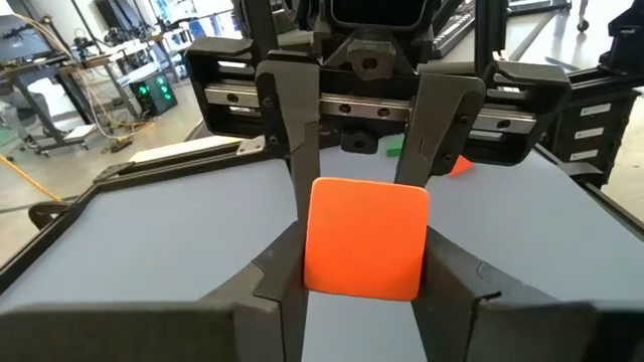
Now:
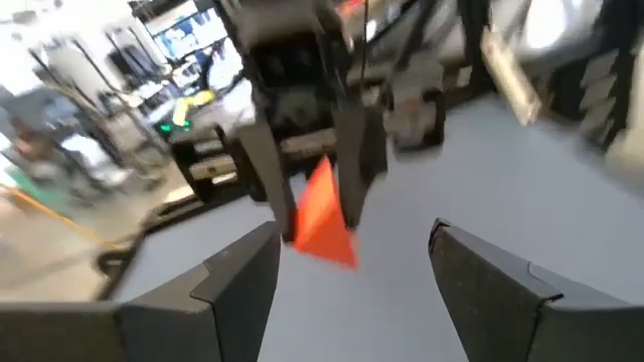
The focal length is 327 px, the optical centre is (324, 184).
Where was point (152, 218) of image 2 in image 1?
[109, 176]
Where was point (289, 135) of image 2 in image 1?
moved
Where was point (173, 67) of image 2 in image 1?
[163, 30]
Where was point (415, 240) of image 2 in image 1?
hidden
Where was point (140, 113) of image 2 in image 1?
[118, 69]
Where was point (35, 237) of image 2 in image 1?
out of view
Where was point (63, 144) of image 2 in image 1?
[25, 83]
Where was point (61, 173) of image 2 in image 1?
[16, 114]
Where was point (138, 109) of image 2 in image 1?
[117, 64]
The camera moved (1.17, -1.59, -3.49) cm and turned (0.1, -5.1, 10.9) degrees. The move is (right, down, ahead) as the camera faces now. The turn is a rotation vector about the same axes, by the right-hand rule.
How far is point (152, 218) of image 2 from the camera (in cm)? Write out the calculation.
In image 1: (109, 176)
Lens distortion: small
Corrected for the turn = (109, 176) rotated by (-0.1, 5.1, -10.9) degrees = (151, 213)
Disparity in y = 213 - 218 = -5 px, too small to triangulate
Depth by eye ≈ 71.9 cm
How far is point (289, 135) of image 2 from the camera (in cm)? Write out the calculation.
In image 1: it moved, so can't triangulate
Depth by eye ≈ 22.9 cm
